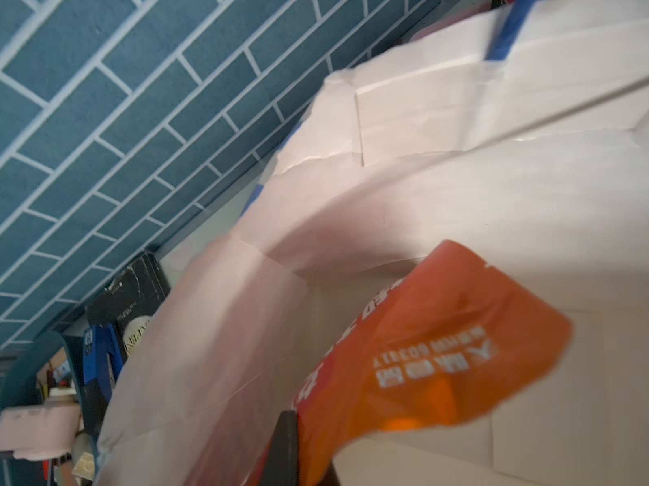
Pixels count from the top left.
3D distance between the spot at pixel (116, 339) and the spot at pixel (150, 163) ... 25.7 centimeters
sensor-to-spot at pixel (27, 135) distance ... 24.3 centimeters
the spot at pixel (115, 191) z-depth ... 33.7 centimeters
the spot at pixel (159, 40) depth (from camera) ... 25.2 centimeters
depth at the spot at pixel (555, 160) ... 13.7 centimeters
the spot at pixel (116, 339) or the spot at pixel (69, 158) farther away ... the spot at pixel (116, 339)
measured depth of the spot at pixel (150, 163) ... 33.7 centimeters
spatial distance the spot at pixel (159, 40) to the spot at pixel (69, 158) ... 15.8 centimeters
